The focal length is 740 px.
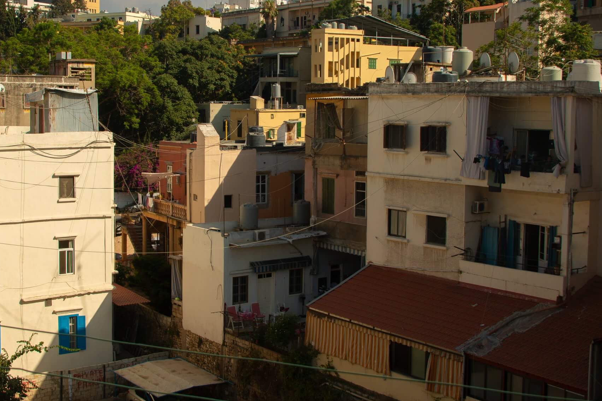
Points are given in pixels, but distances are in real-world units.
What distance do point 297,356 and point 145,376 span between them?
5.68m

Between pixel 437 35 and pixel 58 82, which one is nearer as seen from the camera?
pixel 58 82

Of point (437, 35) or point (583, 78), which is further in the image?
point (437, 35)

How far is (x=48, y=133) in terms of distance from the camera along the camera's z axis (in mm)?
26586

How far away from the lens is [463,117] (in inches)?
845

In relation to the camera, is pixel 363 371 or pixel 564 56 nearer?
pixel 363 371

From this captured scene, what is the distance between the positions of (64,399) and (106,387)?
1.47 meters

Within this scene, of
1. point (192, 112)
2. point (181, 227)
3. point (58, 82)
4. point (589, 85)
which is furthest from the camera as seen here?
point (192, 112)

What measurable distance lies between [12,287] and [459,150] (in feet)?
50.4

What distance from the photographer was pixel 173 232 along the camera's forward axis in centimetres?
3265

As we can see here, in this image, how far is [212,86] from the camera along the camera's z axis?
200ft

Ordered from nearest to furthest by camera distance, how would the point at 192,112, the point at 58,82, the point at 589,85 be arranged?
1. the point at 589,85
2. the point at 58,82
3. the point at 192,112

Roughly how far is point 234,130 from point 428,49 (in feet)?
81.7

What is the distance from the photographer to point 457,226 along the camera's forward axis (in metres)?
21.8

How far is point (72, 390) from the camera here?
25.4 metres

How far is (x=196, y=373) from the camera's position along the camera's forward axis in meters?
24.9

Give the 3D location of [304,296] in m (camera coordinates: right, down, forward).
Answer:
(0.11, 3.50, 27.23)

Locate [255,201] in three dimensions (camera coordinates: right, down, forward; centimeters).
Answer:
(-189, 2, 3069)

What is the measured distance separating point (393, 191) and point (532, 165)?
4805 millimetres

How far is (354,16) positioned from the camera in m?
59.2

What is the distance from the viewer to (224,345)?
2500 centimetres

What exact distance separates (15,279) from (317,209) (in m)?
11.0

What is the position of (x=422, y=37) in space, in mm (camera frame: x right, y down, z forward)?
(8955, -12018, 54588)
